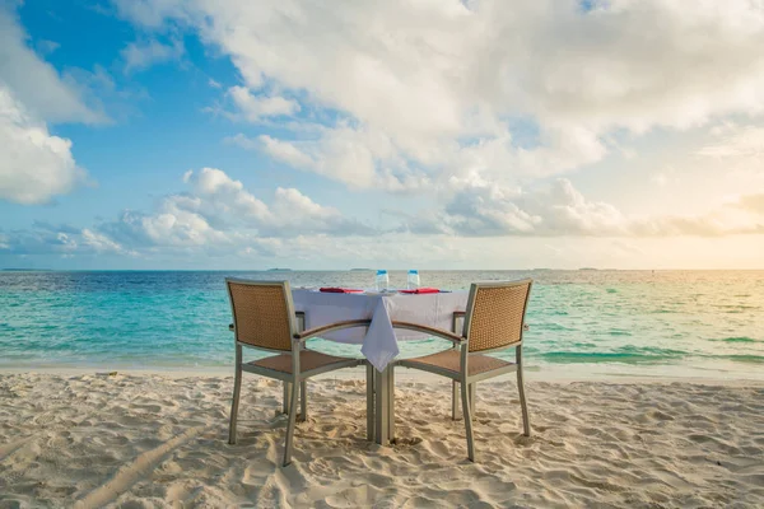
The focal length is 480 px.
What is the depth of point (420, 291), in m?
3.11
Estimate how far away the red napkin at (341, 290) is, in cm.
309.8
